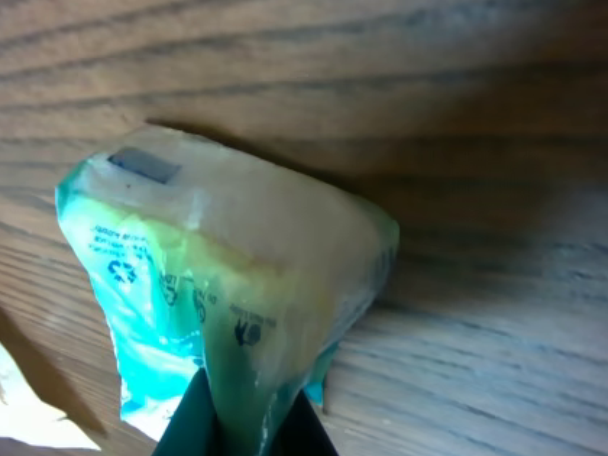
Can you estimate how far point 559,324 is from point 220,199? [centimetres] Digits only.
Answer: 5.8
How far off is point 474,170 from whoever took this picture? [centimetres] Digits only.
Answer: 6.9
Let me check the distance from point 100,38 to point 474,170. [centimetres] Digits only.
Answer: 6.6
